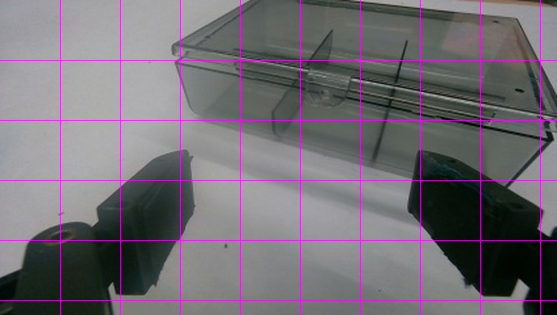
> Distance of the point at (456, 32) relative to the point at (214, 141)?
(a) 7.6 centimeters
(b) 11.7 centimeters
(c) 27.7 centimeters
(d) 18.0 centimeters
(d) 18.0 centimeters
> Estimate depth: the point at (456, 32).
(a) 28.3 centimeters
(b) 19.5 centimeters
(b) 19.5 centimeters
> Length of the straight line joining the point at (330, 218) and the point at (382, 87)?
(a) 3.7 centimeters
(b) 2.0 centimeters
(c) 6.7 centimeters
(c) 6.7 centimeters
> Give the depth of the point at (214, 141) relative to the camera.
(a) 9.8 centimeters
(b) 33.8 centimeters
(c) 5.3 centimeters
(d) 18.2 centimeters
(d) 18.2 centimeters
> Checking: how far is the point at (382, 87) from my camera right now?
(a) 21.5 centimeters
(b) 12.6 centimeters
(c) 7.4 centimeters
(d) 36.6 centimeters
(b) 12.6 centimeters
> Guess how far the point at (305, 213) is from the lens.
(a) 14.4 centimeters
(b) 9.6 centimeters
(a) 14.4 centimeters
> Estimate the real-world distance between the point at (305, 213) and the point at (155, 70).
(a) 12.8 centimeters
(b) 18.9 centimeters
(b) 18.9 centimeters
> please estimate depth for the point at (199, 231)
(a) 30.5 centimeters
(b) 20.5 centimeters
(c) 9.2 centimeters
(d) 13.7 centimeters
(d) 13.7 centimeters
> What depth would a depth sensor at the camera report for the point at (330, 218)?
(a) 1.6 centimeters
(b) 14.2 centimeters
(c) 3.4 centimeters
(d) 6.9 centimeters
(b) 14.2 centimeters
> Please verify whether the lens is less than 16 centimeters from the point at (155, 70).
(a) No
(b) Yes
(a) No
